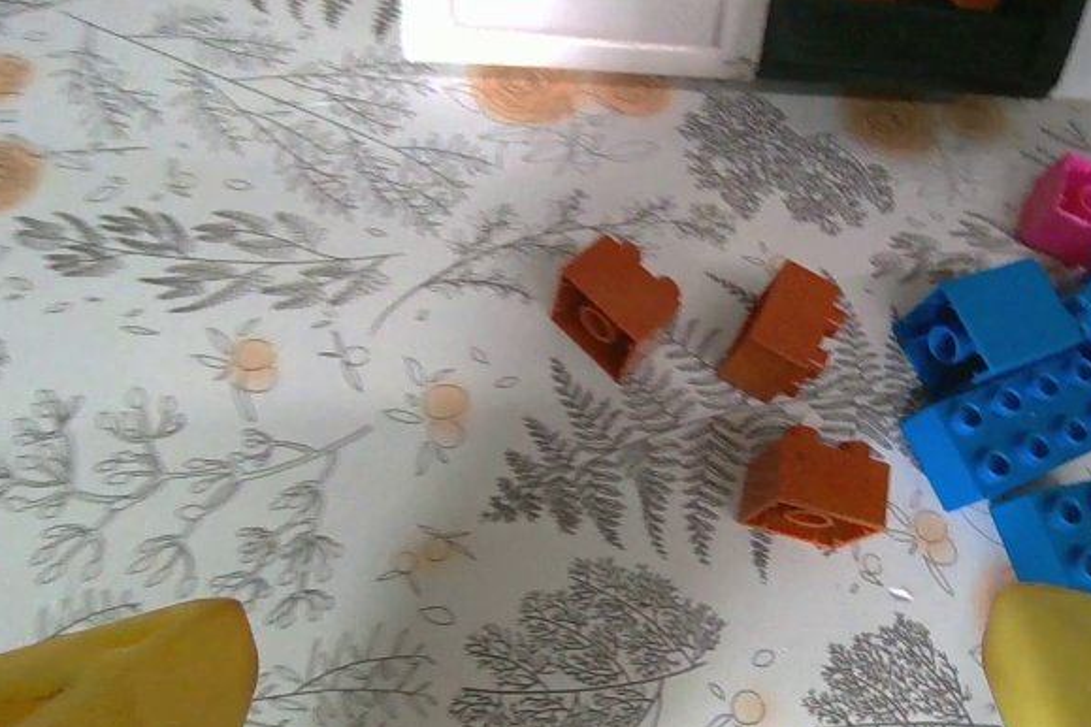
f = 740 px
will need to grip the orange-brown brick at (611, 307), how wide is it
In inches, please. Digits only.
1.3
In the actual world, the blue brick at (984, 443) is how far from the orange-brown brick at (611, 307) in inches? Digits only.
4.8
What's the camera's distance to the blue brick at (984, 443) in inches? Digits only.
8.8
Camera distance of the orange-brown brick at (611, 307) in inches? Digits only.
8.1
